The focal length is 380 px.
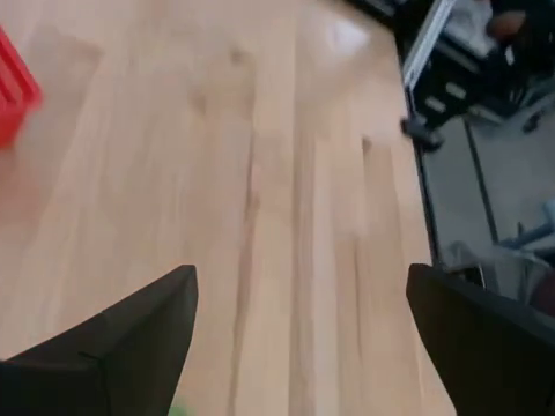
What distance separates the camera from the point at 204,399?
0.232 m

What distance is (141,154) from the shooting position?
279 millimetres

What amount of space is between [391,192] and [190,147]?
232 millimetres

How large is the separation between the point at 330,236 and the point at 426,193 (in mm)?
178

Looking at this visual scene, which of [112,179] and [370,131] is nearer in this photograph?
[112,179]

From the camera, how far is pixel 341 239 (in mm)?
353

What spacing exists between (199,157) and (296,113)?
0.436ft

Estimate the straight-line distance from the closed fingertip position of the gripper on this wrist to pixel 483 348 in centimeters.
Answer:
5.0

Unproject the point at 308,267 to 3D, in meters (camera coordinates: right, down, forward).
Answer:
(0.026, 0.050, 0.318)

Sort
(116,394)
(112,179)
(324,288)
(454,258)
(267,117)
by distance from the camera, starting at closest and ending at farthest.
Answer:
(116,394) < (112,179) < (324,288) < (267,117) < (454,258)

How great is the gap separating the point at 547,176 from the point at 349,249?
2.377 meters

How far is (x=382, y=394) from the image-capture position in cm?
30.7

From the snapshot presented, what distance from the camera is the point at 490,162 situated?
211.8 centimetres

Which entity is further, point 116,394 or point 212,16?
point 212,16

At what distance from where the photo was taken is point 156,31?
0.336 meters

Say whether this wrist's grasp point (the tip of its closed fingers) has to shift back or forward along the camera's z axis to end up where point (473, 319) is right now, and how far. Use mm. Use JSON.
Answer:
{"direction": "back", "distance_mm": 31}

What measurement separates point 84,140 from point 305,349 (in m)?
0.223

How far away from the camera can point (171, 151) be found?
0.293 meters

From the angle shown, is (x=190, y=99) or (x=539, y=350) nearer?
(x=539, y=350)

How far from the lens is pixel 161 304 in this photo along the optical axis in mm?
79

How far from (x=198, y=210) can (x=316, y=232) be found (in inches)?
4.39

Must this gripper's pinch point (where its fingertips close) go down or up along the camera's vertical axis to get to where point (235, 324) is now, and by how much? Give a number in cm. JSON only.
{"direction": "down", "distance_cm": 6.2}

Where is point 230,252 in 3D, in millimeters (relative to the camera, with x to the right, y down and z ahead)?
(-36, 34, 285)

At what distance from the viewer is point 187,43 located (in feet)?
1.148

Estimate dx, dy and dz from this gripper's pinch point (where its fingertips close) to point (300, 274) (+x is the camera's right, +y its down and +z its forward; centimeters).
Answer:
(1.2, 3.5, 20.2)

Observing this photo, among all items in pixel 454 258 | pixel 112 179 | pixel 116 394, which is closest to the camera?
pixel 116 394

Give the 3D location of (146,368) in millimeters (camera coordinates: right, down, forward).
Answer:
(-26, 32, 72)
